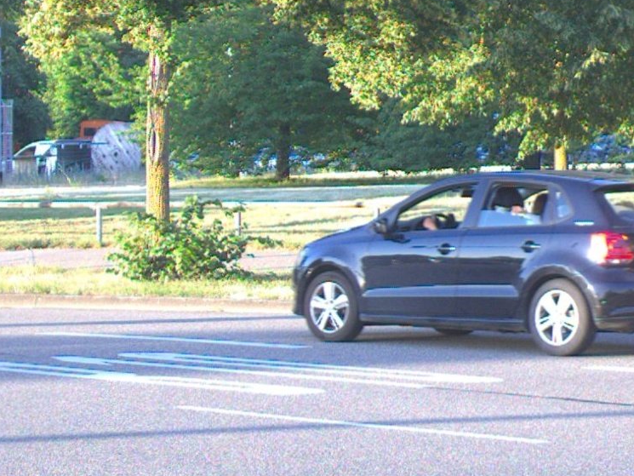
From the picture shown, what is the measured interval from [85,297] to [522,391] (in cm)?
1267

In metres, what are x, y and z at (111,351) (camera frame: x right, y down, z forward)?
(-1.61, 0.88, 22.98)

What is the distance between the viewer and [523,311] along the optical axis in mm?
22725

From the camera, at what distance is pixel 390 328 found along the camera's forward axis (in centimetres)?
2365

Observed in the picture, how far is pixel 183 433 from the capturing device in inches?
630

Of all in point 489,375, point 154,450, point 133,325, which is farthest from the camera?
point 133,325

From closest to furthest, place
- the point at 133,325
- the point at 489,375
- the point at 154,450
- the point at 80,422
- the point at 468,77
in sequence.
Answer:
the point at 154,450
the point at 80,422
the point at 489,375
the point at 133,325
the point at 468,77

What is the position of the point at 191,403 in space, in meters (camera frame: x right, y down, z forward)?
(-0.77, 1.01, 17.92)

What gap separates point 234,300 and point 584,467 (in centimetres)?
1583

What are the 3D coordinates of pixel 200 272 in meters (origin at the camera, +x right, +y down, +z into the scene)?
(-1.33, 0.39, 33.35)

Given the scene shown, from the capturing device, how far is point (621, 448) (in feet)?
50.2

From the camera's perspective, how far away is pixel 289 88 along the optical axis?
7787cm

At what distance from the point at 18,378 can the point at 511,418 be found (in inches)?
171

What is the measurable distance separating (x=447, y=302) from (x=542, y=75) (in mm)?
15522

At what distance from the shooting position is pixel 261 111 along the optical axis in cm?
7918

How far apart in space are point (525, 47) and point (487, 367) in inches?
709

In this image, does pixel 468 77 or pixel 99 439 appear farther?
pixel 468 77

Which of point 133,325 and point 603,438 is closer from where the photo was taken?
point 603,438

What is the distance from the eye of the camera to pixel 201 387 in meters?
19.3

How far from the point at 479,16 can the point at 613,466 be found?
19.5 metres

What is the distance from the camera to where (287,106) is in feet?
257

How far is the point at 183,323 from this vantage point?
87.8 feet
